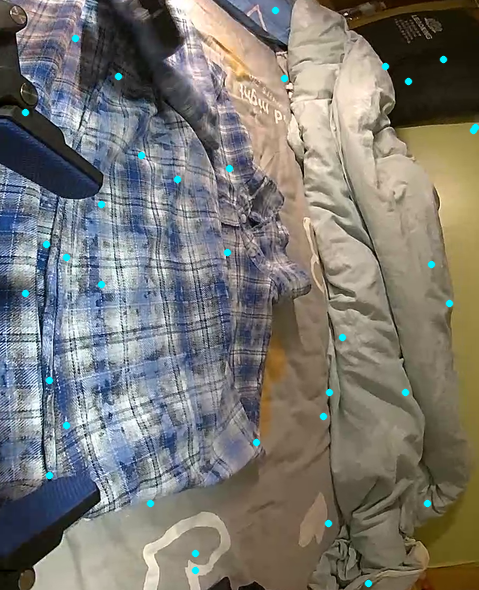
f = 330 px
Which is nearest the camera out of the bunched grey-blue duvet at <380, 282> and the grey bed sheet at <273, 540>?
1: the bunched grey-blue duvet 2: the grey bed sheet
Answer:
2
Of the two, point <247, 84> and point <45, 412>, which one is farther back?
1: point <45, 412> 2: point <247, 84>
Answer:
2
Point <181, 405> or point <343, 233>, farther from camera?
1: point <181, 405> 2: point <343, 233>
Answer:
2
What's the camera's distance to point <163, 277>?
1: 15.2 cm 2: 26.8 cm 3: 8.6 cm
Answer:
2
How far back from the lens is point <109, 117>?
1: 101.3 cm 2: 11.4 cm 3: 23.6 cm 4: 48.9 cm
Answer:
3
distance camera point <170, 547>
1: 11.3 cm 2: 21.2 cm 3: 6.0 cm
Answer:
2
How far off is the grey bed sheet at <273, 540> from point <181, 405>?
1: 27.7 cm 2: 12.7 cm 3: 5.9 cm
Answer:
1
